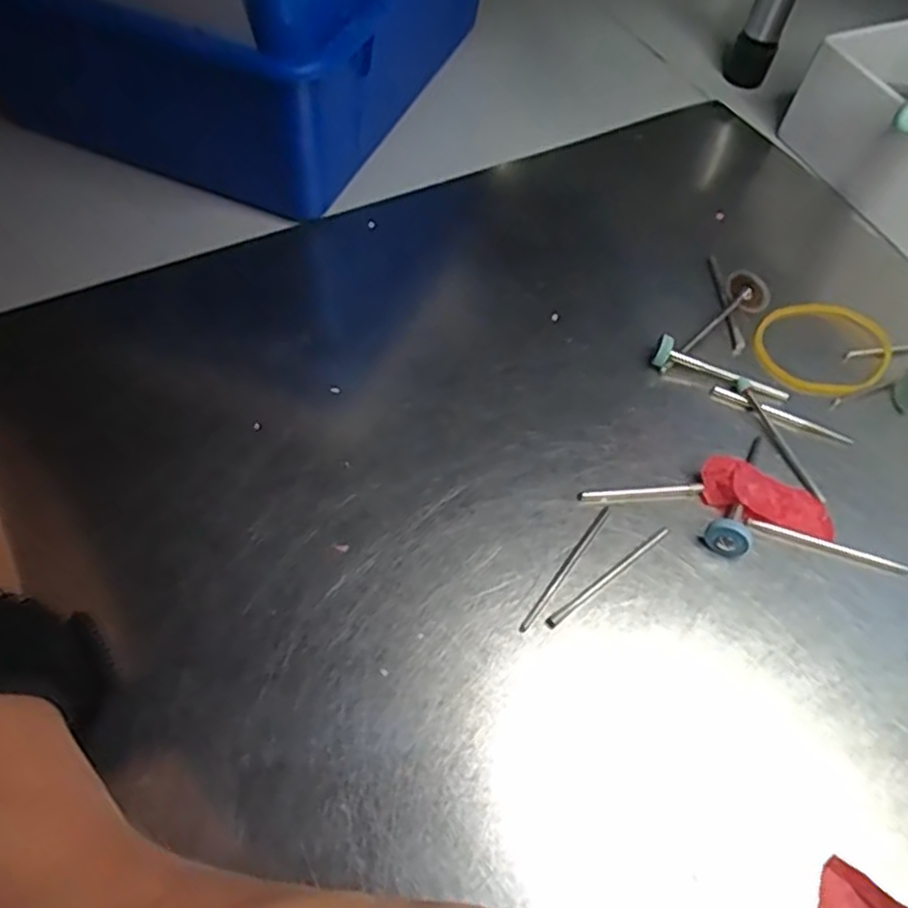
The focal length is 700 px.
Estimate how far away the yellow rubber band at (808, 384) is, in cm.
23.4
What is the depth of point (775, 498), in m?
0.194
